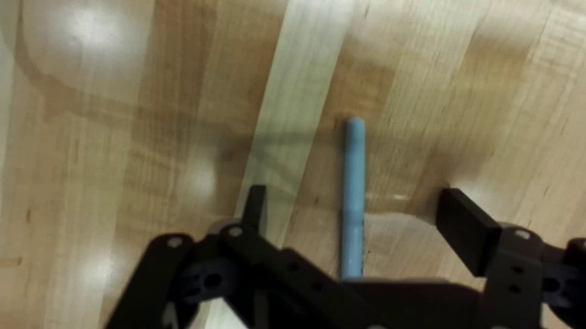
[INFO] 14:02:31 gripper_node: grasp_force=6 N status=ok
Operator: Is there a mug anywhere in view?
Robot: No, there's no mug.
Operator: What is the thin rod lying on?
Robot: A wooden surface
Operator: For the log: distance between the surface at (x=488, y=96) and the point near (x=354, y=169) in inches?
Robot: 2.7
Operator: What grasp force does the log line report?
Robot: 6 N
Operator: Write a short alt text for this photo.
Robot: A thin blue-grey rod lies on a wooden surface between the black fingers of a gripper.
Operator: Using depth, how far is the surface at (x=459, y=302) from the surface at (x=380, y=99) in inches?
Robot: 3.6
